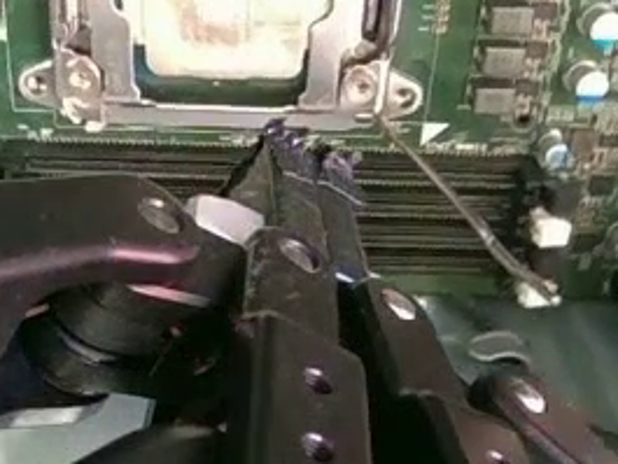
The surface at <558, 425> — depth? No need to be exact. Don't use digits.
Five inches
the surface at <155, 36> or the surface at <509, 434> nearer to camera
The surface at <509, 434>
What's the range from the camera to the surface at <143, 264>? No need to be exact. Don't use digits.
Four inches
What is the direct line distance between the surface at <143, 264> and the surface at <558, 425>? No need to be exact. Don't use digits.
Two inches
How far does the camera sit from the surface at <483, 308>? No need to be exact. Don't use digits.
Eleven inches
